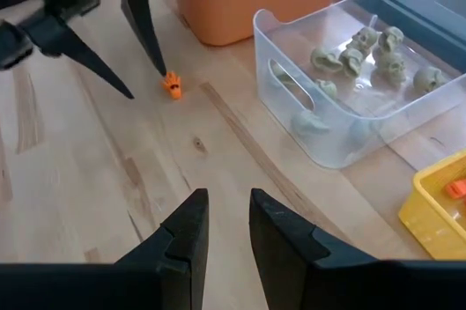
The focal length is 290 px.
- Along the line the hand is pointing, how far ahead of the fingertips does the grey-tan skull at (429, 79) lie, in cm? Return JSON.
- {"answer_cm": 17.9}
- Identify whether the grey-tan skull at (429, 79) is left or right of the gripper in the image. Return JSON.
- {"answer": "right"}
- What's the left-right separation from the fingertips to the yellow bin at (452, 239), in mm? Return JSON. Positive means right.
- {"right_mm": 137}
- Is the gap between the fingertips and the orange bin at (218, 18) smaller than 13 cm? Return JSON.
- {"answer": false}
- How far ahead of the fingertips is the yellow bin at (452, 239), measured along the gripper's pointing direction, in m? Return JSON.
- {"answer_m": 0.047}
